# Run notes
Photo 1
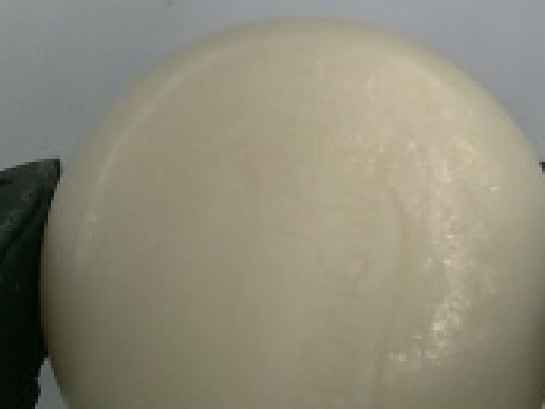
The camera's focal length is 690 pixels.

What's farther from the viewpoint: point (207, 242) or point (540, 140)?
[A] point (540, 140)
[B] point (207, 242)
[A]
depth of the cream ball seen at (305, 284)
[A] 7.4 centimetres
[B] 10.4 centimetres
[A]
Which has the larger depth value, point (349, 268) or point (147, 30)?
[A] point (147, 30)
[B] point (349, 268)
[A]
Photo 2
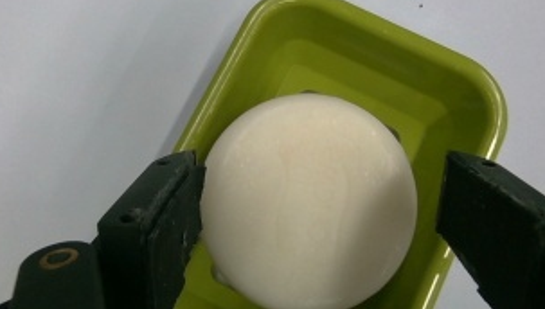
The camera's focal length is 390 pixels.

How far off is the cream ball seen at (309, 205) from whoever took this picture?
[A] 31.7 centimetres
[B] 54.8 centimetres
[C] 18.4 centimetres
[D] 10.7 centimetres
[D]
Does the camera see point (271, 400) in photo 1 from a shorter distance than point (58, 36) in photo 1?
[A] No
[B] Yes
[B]
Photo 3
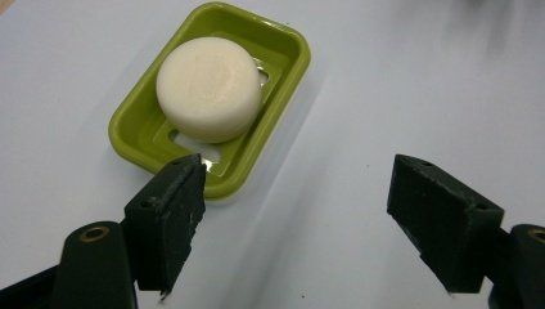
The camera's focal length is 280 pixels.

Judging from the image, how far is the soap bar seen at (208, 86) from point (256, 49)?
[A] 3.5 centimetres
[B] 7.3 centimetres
[B]
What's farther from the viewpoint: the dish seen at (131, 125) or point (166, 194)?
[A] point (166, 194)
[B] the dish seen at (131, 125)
[B]
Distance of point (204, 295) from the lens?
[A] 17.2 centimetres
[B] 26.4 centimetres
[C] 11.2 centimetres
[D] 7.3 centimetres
[A]
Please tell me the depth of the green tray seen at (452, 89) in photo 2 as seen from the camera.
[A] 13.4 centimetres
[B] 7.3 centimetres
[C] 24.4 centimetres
[A]
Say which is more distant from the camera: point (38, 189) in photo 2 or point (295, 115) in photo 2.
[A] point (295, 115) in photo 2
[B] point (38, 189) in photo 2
[B]
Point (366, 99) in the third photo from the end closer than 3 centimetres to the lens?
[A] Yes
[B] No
[B]
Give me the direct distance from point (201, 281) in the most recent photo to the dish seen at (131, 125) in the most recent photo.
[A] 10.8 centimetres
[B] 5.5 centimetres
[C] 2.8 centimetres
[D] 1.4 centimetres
[A]
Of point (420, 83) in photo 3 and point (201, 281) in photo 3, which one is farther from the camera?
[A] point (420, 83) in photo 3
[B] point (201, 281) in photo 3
[A]
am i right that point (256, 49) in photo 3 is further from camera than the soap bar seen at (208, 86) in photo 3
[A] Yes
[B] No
[A]
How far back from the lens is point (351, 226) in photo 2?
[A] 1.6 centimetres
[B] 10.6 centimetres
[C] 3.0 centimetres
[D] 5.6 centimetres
[B]
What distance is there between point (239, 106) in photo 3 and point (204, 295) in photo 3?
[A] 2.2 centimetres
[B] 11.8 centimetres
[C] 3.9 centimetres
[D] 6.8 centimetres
[B]
